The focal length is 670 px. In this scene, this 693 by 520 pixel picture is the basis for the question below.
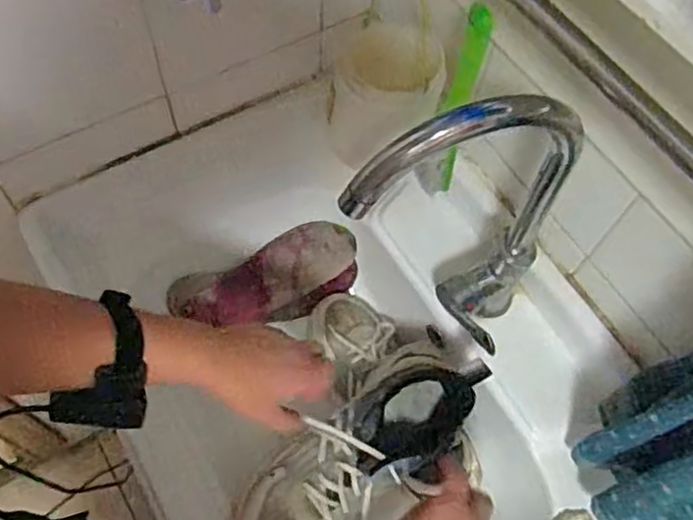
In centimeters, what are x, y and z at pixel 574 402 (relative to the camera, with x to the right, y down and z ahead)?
(23.2, 14.5, 69.3)

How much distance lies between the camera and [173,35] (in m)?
0.662

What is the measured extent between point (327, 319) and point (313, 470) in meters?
0.225

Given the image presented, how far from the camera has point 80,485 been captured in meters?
0.546

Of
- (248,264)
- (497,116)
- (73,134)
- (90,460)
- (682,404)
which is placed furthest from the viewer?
(248,264)

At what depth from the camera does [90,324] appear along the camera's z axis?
17.73 inches

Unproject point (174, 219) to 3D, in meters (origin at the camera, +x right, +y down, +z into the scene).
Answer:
(-0.207, -0.049, 0.796)

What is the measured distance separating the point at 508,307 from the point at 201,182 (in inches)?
15.04

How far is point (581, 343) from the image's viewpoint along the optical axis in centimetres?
69.8

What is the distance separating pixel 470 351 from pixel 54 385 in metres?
0.418

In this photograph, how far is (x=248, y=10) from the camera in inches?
27.03

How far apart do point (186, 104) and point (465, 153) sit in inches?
12.60

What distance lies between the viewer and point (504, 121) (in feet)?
1.395

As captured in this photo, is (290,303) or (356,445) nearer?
(356,445)

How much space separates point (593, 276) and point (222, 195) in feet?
1.404

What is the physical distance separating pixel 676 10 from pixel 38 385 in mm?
441

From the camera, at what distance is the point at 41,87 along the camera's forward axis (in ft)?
2.102

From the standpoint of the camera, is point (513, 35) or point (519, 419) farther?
point (519, 419)

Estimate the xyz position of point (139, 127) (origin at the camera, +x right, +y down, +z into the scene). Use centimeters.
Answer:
(-22.9, -14.7, 73.2)

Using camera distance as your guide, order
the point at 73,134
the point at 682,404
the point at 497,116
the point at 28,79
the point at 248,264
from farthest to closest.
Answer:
1. the point at 248,264
2. the point at 73,134
3. the point at 28,79
4. the point at 682,404
5. the point at 497,116

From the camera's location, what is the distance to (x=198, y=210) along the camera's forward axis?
0.802 meters

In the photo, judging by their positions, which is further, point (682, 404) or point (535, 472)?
point (535, 472)

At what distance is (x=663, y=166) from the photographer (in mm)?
514
